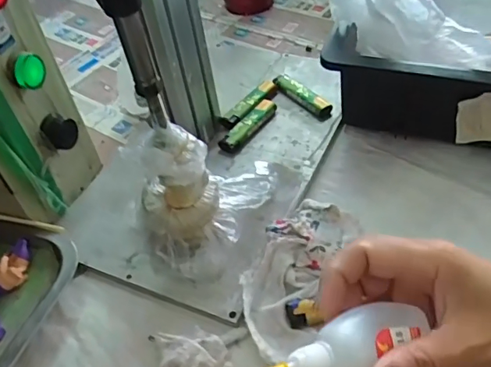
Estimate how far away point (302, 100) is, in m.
0.534
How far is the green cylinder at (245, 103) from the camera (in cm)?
54.0
